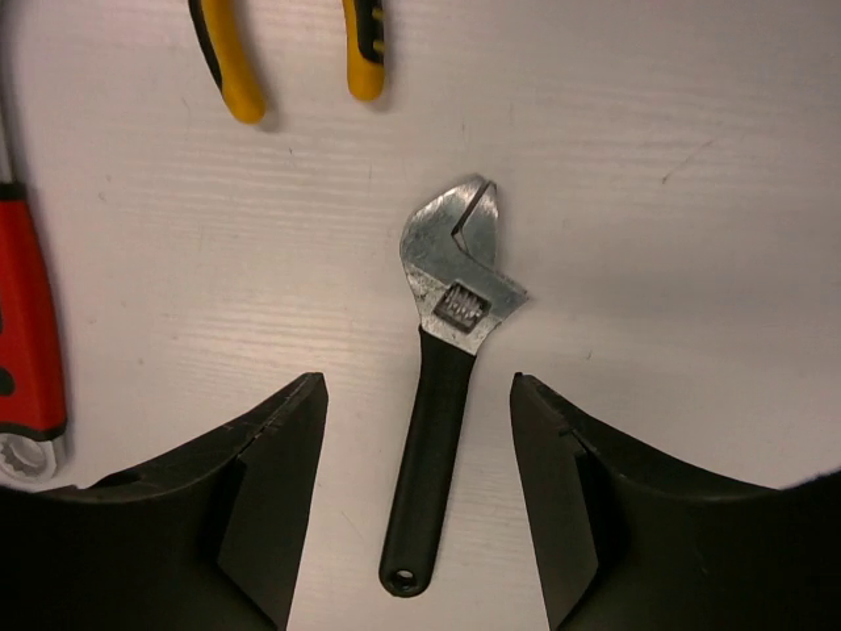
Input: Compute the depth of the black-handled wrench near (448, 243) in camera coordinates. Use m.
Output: 0.180 meters
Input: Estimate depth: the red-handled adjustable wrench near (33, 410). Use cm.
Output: 21.2 centimeters
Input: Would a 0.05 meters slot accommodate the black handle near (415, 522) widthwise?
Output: yes
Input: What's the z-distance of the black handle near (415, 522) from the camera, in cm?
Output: 22.1 centimeters
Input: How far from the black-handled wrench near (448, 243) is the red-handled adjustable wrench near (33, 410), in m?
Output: 0.185 meters
